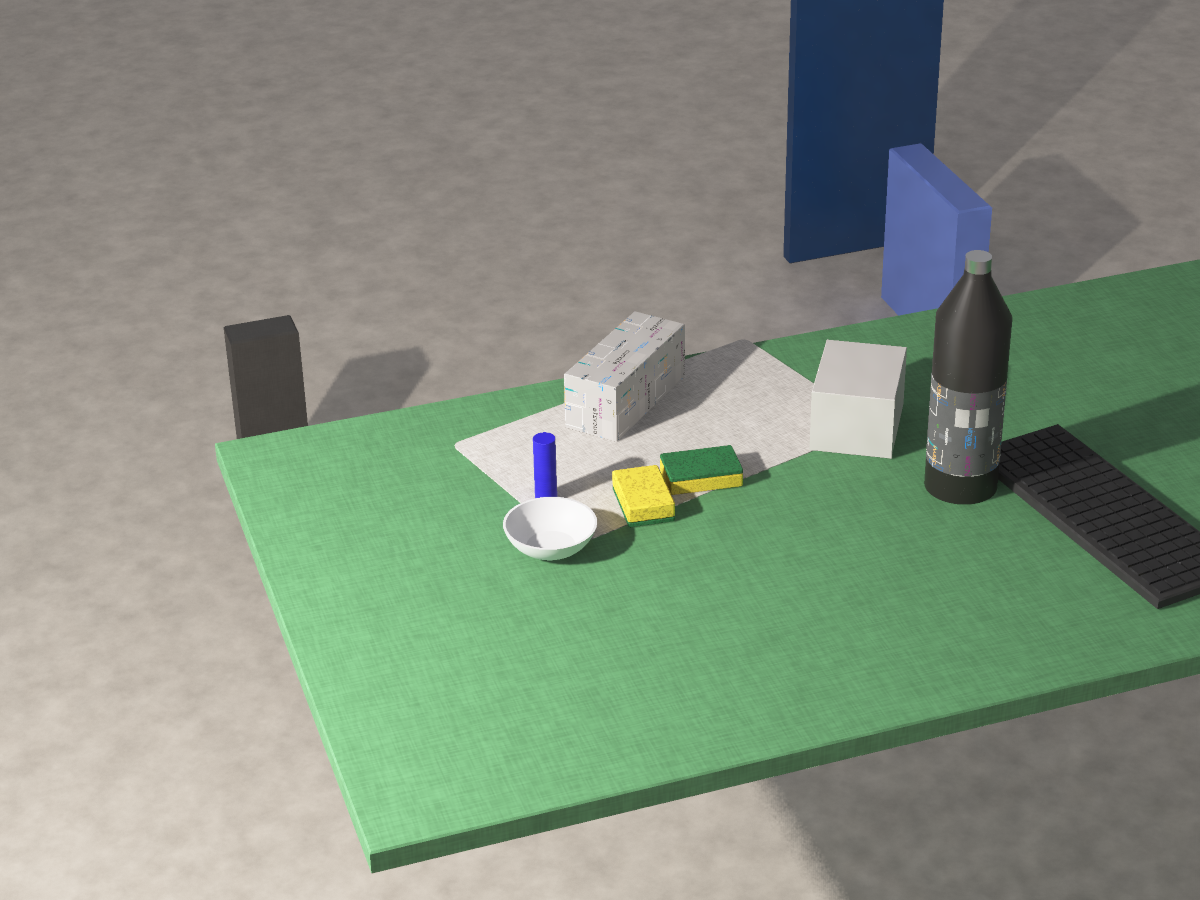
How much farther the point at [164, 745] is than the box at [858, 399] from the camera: 1.0 metres.
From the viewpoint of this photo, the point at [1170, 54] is 6.2 metres away.
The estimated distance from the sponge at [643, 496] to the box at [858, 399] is 0.3 metres.
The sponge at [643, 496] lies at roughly 2.7 metres from the camera.
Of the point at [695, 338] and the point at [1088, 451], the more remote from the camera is the point at [695, 338].
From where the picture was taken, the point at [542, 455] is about 2.7 metres away.
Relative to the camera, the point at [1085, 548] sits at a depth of 2.7 metres.
